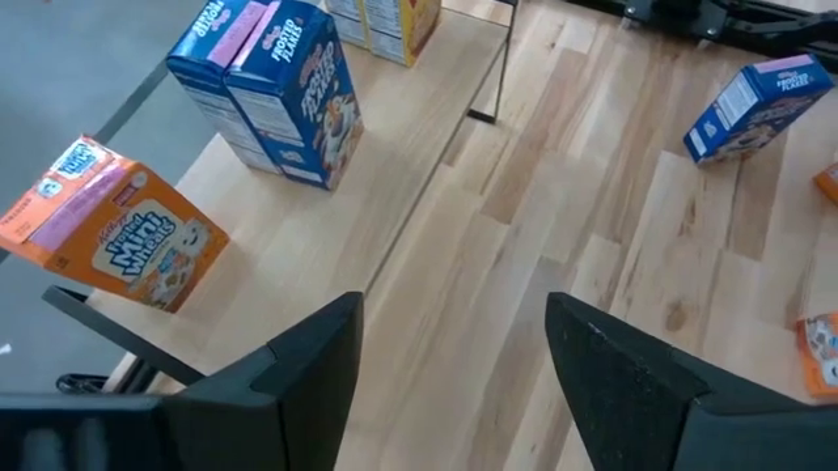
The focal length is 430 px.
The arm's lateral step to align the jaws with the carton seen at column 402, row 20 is 2.7 cm left.
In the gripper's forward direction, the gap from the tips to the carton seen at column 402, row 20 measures 29.7 cm.
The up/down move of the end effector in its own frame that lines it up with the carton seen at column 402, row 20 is 10.7 cm up.
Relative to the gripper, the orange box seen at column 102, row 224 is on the left.
